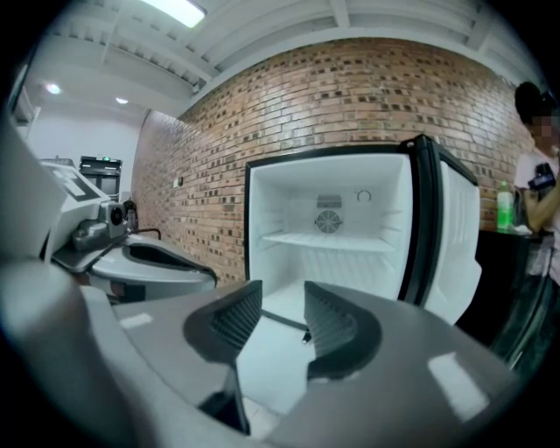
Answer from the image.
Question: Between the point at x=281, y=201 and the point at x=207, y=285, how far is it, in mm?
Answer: 423 mm.

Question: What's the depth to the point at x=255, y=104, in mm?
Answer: 793 mm.

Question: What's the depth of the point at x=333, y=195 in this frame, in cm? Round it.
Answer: 45 cm.

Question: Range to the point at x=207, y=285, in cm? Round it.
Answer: 10 cm.

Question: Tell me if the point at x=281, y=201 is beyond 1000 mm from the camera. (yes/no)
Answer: No.

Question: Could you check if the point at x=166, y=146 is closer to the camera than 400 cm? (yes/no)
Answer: Yes.

